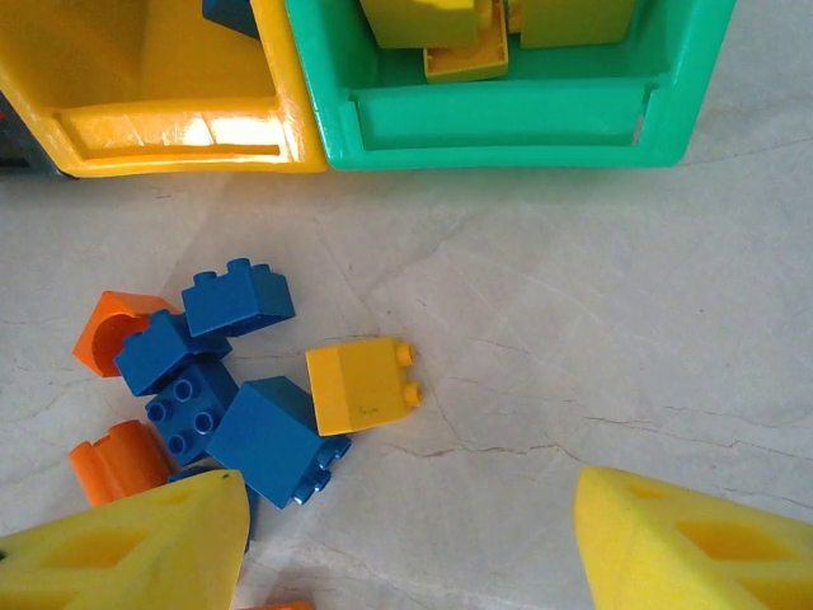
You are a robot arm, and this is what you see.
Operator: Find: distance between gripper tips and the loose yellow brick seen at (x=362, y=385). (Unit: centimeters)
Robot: 9 centimeters
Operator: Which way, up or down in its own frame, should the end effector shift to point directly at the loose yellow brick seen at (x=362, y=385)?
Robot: down
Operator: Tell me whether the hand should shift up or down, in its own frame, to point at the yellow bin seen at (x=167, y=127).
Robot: up
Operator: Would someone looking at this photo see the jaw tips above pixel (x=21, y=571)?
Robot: yes
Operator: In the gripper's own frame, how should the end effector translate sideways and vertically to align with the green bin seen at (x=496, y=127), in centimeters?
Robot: 3 centimeters to the right, 5 centimeters up
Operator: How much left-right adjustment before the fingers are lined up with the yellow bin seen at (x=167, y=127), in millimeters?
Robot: 91 millimeters to the left
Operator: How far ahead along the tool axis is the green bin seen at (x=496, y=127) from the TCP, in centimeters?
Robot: 10 centimeters
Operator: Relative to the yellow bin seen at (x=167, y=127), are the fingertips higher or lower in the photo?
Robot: lower
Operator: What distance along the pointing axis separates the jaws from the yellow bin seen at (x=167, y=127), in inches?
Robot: 5 inches
